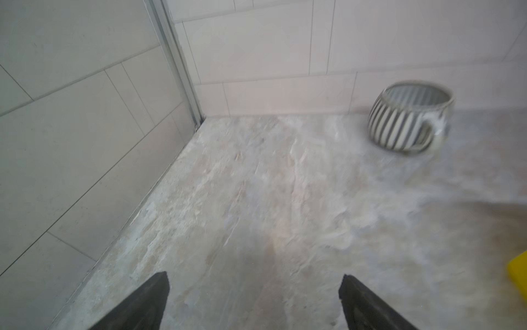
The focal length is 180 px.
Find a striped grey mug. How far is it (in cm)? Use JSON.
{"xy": [410, 110], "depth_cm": 24.9}
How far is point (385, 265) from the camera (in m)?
0.18
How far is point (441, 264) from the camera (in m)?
0.18
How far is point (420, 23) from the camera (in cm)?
32.1
